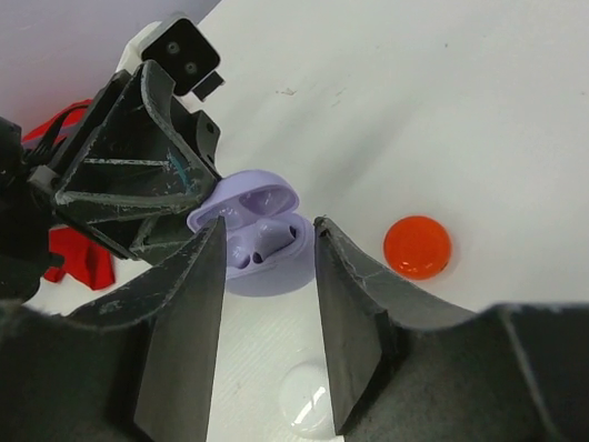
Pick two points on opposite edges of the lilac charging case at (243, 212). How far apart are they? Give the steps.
Real size ≈ 3.9 cm
Opposite edges: (226, 177), (271, 268)
Size in pixels = √((271 - 226)² + (268 - 177)²) = 102 px
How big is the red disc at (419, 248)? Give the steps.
Real size ≈ 4.8 cm
Opposite edges: (383, 248), (450, 248)
Size in pixels = 450 - 383 = 67 px
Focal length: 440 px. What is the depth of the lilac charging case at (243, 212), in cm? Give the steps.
Distance = focal length · real size / size in pixels = 440 · 3.9 / 102 = 16.8 cm
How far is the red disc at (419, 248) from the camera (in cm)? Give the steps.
Distance = focal length · real size / size in pixels = 440 · 4.8 / 67 = 31.5 cm
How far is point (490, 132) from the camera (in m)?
0.355
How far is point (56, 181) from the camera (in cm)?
20.7
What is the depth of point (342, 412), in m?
0.090
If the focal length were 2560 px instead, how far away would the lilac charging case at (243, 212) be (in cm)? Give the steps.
Distance = focal length · real size / size in pixels = 2560 · 3.9 / 102 = 97.9 cm
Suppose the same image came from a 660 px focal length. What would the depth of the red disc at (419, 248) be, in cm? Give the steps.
Distance = focal length · real size / size in pixels = 660 · 4.8 / 67 = 47.3 cm
